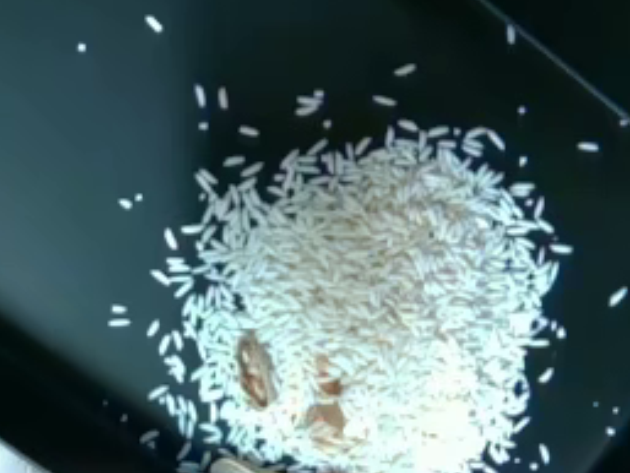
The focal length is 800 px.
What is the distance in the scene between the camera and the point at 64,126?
223 millimetres

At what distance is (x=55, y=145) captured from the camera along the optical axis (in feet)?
0.730

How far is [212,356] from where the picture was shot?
234 mm

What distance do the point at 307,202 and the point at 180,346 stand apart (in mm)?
57

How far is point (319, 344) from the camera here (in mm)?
240

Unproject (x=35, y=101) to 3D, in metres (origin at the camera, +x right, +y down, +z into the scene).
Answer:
(-0.080, -0.039, 0.221)

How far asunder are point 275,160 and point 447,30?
0.205 ft

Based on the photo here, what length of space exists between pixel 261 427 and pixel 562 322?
0.098 m

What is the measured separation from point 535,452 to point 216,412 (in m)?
0.101

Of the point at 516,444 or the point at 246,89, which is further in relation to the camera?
the point at 516,444

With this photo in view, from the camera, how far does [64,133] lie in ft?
0.732

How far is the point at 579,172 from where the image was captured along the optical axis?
25.7 centimetres

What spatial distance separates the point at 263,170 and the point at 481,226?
6.8cm

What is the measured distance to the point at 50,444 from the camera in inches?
7.87

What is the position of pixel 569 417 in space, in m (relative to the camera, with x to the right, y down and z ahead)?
(0.078, 0.057, 0.260)

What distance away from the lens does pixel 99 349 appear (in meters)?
0.228

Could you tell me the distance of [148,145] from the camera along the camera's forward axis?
8.99 inches

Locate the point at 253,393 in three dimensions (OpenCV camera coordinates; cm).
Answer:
(-1.9, 4.7, 23.7)

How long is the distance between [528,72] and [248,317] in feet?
0.359
